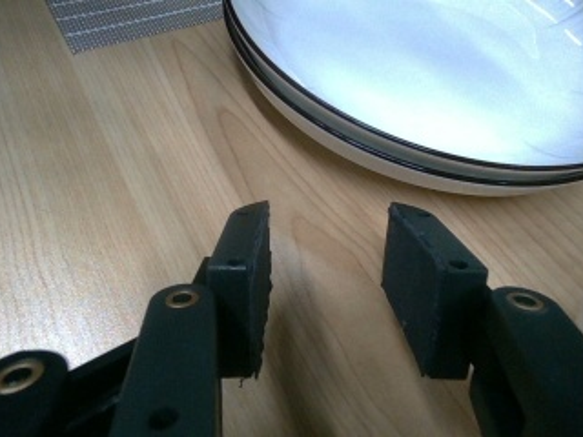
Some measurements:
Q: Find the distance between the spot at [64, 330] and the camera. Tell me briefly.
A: That's 11.3 cm.
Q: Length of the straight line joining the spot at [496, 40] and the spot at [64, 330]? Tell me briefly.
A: ~22.2 cm
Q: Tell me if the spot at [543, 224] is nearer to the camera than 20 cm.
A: Yes
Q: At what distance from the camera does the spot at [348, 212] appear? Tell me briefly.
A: It's about 14.5 cm away.
